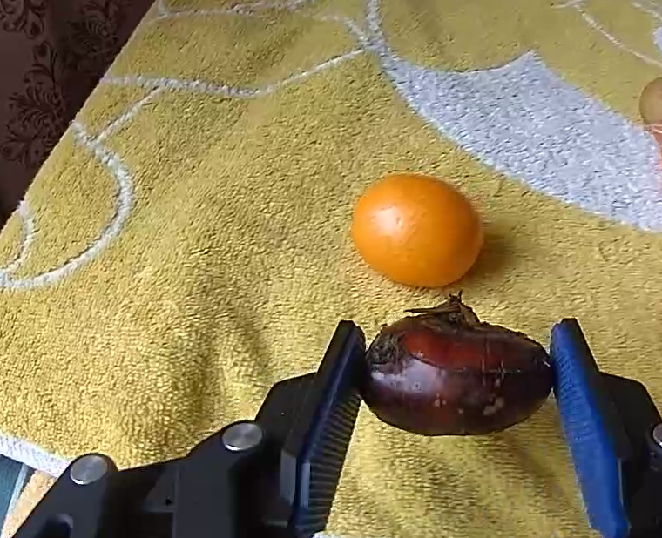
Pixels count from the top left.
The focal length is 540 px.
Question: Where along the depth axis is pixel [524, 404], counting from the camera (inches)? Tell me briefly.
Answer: Pixel [524, 404] lies at roughly 4.0 in from the camera.

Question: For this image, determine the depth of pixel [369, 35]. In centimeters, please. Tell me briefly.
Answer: Pixel [369, 35] is at a depth of 27.9 cm.

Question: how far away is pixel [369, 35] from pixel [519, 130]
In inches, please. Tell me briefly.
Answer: A straight line from pixel [519, 130] to pixel [369, 35] would be 4.1 in long.

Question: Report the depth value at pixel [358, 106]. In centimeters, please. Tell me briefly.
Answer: The z-distance from the camera to pixel [358, 106] is 24.8 cm.

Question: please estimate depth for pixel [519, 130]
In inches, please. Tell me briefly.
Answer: From the lens, pixel [519, 130] is about 9.3 in away.

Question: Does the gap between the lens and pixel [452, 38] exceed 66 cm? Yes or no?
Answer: no

